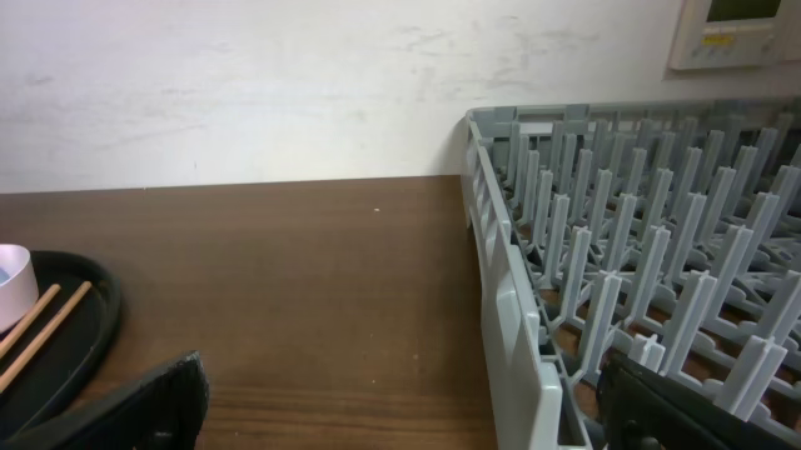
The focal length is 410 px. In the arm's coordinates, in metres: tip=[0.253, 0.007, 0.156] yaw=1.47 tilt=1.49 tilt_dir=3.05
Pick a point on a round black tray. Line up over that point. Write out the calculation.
Round black tray: pixel (54, 376)
Where the gripper would land: below the image
Error right in the image ≈ -0.278 m
Error up in the image ≈ 0.145 m
Image right, in the arm's axes = (cos(yaw), sin(yaw)) = (cos(1.47), sin(1.47)) = (0.101, 0.995)
Image up, in the arm's axes = (-sin(yaw), cos(yaw)) = (-0.995, 0.101)
Move = error right × image right + error up × image up = -0.278 × (0.101, 0.995) + 0.145 × (-0.995, 0.101) = (-0.172, -0.262) m
New position = tip + move = (0.253, 0.007) + (-0.172, -0.262) = (0.081, -0.255) m
Length of the move = √((-0.172)² + (-0.262)²) = 0.313 m
Lined up to begin with (within 0.02 m)? 0.313 ≥ 0.02, so no
